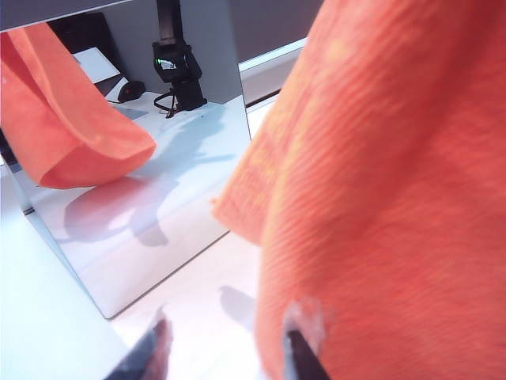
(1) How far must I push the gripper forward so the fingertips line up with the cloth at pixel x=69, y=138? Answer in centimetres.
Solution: 15.3 centimeters
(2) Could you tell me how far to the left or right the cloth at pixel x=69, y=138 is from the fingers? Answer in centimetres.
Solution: left: 11.5 centimeters
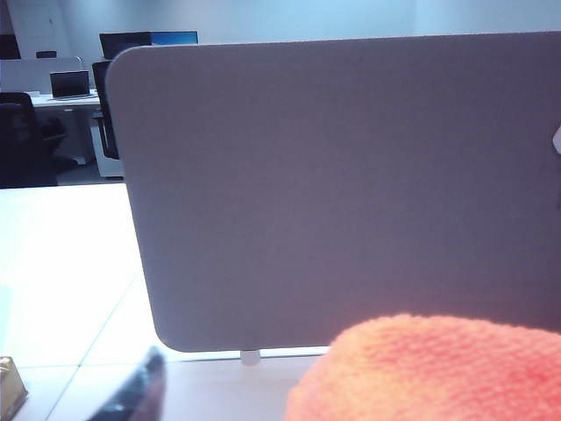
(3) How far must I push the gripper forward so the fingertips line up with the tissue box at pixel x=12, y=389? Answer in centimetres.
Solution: 19.5 centimeters
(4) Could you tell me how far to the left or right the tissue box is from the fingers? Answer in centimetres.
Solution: left: 27.0 centimeters
